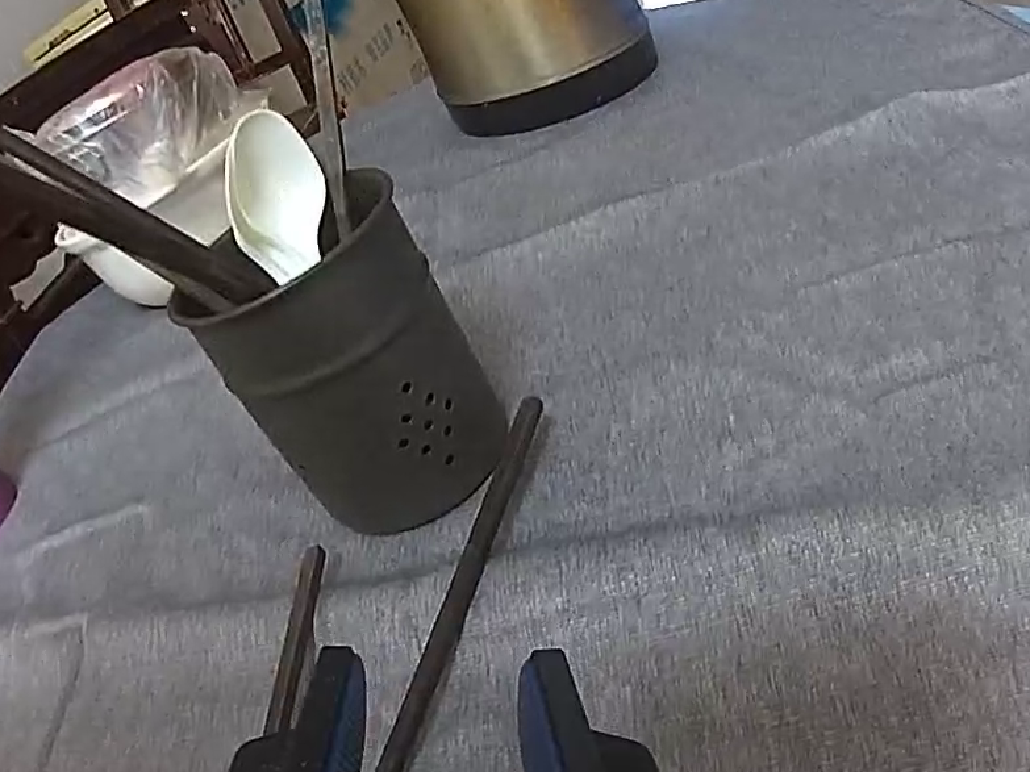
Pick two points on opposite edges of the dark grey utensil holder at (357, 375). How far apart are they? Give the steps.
True size ≈ 7.0 cm
Opposite edges: (266, 435), (448, 306)
Size in the image = √((448 - 266)² + (435 - 306)²) = 223 px
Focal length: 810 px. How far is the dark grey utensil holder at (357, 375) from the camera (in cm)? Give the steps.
Distance = focal length · true size / size in the image = 810 · 7.0 / 223 = 25.4 cm
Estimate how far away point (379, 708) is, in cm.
22.3
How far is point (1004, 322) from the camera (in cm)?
21.4
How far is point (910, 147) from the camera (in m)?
0.300
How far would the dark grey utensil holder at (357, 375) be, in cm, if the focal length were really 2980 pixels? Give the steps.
Distance = focal length · true size / size in the image = 2980 · 7.0 / 223 = 93.5 cm
